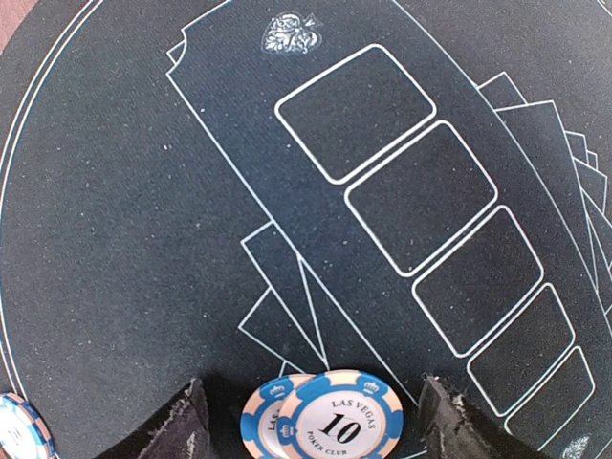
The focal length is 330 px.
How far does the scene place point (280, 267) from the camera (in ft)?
0.31

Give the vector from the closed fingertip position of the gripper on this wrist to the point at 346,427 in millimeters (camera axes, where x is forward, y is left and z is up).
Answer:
(-4, -10, -8)

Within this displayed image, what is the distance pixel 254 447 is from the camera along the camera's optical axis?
0.09 m

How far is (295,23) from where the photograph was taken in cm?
10.0

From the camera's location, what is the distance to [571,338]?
3.79 inches

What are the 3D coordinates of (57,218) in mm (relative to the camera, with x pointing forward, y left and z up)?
(95, 93, 3)

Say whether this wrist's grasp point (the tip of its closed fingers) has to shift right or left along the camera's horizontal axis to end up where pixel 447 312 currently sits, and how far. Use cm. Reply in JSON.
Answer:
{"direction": "right", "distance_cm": 4.2}

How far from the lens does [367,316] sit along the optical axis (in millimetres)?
95

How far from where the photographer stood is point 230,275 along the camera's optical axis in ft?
0.31

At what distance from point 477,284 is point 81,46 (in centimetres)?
17.9

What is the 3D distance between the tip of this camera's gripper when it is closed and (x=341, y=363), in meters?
0.01

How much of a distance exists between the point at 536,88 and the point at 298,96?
9.7 cm

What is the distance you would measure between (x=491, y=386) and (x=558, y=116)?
0.11 m

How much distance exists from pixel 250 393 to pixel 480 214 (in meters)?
0.10

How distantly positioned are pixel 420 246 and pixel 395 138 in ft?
0.12

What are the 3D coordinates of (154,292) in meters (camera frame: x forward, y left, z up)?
(0.094, 0.050, -0.021)

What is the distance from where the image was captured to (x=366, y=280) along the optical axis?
0.10 m

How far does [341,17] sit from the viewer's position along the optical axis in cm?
10.1

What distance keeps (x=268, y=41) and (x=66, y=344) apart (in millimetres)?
133

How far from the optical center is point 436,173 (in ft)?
0.32

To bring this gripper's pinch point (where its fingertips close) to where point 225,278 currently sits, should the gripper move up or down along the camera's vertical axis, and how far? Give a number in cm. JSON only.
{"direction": "up", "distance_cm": 3.9}

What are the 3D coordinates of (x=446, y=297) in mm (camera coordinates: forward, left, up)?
(96, -43, -23)
